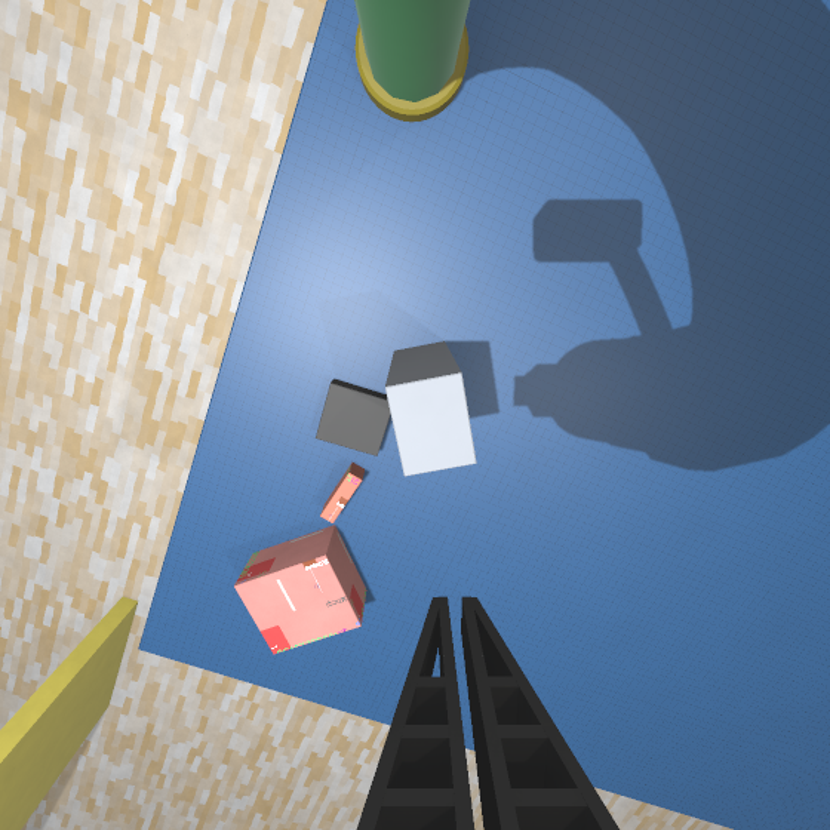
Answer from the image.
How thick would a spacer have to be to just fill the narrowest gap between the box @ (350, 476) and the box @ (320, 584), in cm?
1.8
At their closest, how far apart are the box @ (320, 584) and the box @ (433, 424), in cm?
15.1
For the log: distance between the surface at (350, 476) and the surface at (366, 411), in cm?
6.8
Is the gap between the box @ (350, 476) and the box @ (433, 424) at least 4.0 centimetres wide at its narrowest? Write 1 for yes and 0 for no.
1
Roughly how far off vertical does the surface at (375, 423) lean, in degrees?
90
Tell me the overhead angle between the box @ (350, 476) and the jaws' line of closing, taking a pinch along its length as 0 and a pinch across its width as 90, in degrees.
56
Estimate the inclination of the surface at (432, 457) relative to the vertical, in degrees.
90
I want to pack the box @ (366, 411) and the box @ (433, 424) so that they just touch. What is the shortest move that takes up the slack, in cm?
0.8
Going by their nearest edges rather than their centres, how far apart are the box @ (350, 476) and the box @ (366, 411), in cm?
2.2
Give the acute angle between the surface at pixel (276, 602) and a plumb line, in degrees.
90
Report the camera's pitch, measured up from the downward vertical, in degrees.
17
